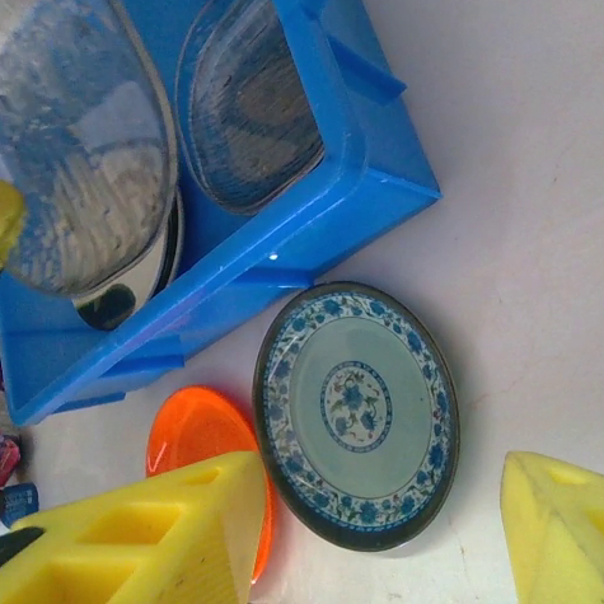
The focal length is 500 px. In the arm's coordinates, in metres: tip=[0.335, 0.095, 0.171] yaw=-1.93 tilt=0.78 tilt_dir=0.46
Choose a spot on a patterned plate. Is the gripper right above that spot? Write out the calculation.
Patterned plate: pixel (355, 394)
Going straight down, the gripper lands at: (590, 384)
Error right in the image ≈ -0.130 m
Error up in the image ≈ -0.017 m
Image right, in the arm's axes = (cos(yaw), sin(yaw)) = (cos(-1.93), sin(-1.93)) = (-0.352, -0.936)
Image up, in the arm's axes = (-sin(yaw), cos(yaw)) = (0.936, -0.352)
Move = error right * image right + error up * image up = -0.130 * (-0.352, -0.936) + (-0.017) * (0.936, -0.352) = (0.030, 0.128) m
Target = tip + move = (0.335, 0.095) + (0.030, 0.128) = (0.365, 0.223) m
Distance to move = sqrt(0.030^2 + 0.128^2) = 0.131 m
Lined up (within 0.02 m)? 0.131 >= 0.02, so no
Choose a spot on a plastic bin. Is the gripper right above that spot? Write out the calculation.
Plastic bin: pixel (371, 181)
Going straight down, the gripper lands at: (590, 384)
Error right in the image ≈ -0.067 m
Error up in the image ≈ 0.084 m
Image right, in the arm's axes = (cos(yaw), sin(yaw)) = (cos(-1.93), sin(-1.93)) = (-0.352, -0.936)
Image up, in the arm's axes = (-sin(yaw), cos(yaw)) = (0.936, -0.352)
Move = error right * image right + error up * image up = -0.067 * (-0.352, -0.936) + 0.084 * (0.936, -0.352) = (0.102, 0.033) m
Target = tip + move = (0.335, 0.095) + (0.102, 0.033) = (0.437, 0.128) m
Distance to move = sqrt(0.102^2 + 0.033^2) = 0.107 m
Lined up (within 0.02 m)? 0.107 >= 0.02, so no
